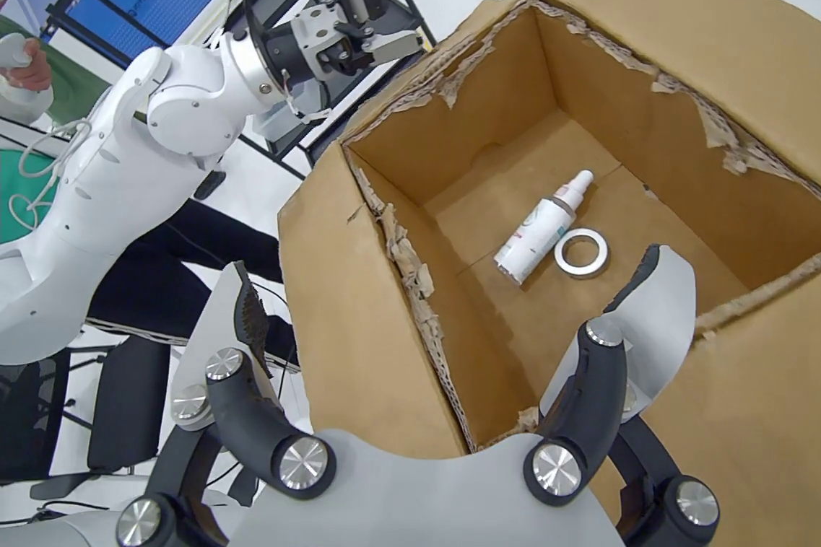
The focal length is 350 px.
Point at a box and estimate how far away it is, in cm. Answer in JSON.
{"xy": [742, 136], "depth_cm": 18.6}
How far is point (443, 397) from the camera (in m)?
0.209
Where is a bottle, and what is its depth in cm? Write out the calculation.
Pixel: (546, 224)
Endpoints: (506, 273), (590, 171)
Size in pixels = √((590 − 506)² + (273 − 171)²) = 132 px
Actual size ≈ 14.0 cm
Distance = focal length × actual size ÷ size in pixels = 350 × 14.0 ÷ 132 = 37.1 cm
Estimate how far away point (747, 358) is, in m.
0.150
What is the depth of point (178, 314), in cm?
71.9
